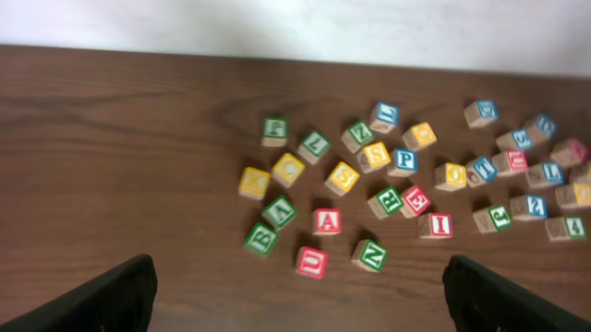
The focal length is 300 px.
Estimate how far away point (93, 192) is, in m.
0.367
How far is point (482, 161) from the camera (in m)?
0.427
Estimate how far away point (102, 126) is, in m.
0.395
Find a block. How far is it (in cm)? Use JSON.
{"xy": [255, 179], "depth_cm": 37.1}
